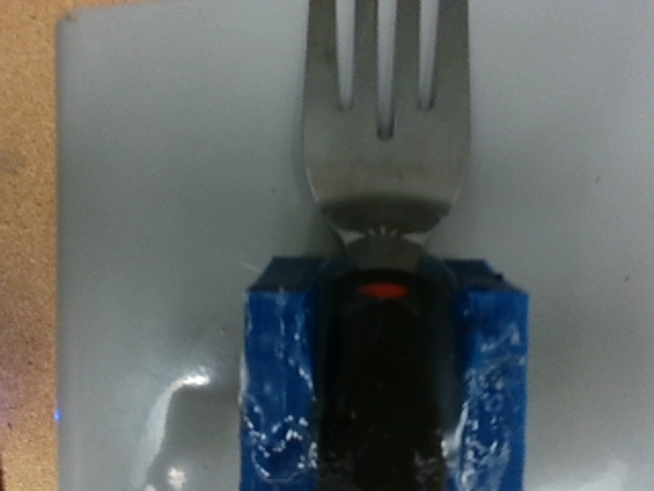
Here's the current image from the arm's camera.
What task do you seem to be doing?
Picking up or placing a fork
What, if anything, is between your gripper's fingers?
The black handle of a metal fork is between the blue fingers.
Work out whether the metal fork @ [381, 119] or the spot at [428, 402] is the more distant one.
The metal fork @ [381, 119].
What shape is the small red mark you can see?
The red mark is a flattened oval.
